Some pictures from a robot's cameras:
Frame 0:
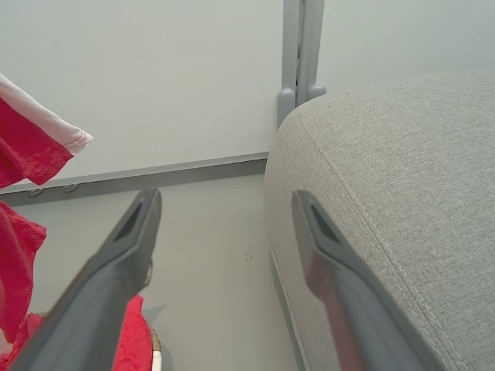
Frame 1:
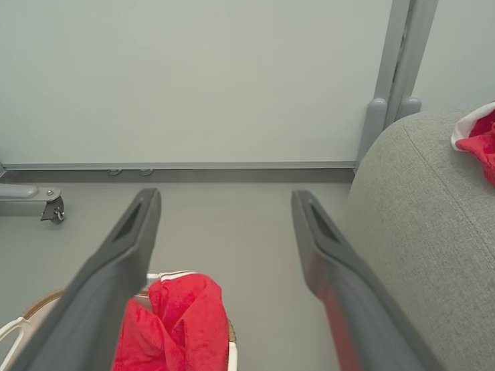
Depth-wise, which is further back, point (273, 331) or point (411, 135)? point (273, 331)
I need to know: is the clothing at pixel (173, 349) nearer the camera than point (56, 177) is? yes
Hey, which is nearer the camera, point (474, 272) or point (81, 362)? point (81, 362)
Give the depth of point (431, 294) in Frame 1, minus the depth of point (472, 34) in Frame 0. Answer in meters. -0.417
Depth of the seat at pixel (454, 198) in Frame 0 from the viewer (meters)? 0.271
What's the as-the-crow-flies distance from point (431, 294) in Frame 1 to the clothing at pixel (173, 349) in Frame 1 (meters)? 0.280
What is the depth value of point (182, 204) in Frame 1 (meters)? 0.802
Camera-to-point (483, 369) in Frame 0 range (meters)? 0.195
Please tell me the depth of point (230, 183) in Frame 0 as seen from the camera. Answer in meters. 0.835
